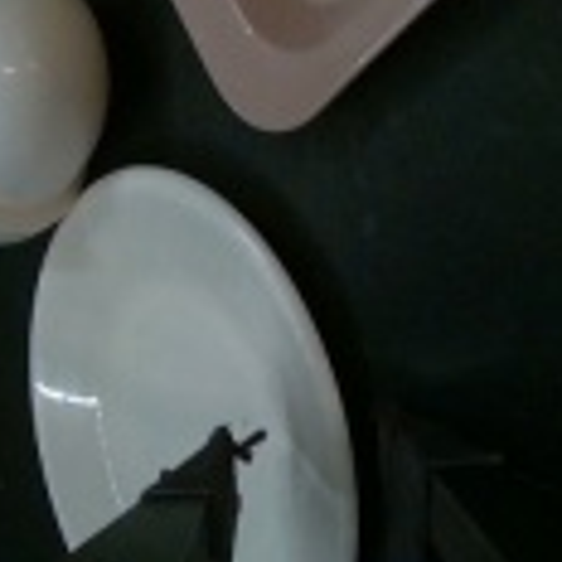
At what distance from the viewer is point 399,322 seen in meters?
0.14

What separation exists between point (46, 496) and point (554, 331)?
150mm

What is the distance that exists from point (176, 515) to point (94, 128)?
0.254ft

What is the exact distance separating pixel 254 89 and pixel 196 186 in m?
0.02

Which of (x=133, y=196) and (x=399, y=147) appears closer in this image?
(x=399, y=147)

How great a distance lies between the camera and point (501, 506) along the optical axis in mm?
101

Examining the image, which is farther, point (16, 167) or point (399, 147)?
point (16, 167)

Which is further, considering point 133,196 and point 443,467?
point 133,196

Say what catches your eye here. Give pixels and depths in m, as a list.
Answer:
- white egg (16, 99): 0.149 m
- small white round plate (181, 370): 0.171 m

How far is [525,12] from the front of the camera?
0.12 m

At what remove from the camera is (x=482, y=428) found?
13.3 centimetres

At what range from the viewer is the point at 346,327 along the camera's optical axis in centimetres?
14.5

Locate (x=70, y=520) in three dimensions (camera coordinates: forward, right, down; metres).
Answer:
(0.197, -0.056, 0.048)

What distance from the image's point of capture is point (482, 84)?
0.12 meters

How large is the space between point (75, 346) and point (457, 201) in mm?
102

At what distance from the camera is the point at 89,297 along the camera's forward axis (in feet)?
0.59

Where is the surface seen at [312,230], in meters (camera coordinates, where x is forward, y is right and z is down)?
(0.146, 0.006, -0.007)

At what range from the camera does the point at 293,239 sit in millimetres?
149
